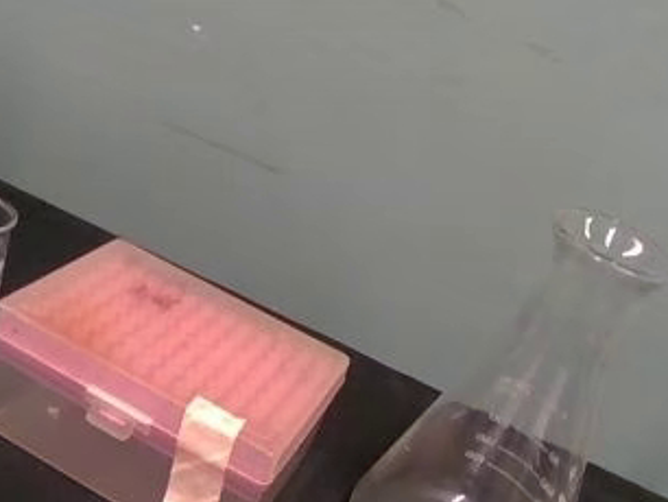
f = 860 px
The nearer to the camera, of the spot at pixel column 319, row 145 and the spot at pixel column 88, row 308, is the spot at pixel column 88, row 308.
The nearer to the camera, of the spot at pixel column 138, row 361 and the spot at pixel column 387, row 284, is the spot at pixel column 138, row 361.
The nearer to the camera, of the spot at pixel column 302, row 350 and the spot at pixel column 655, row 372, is the spot at pixel column 302, row 350.
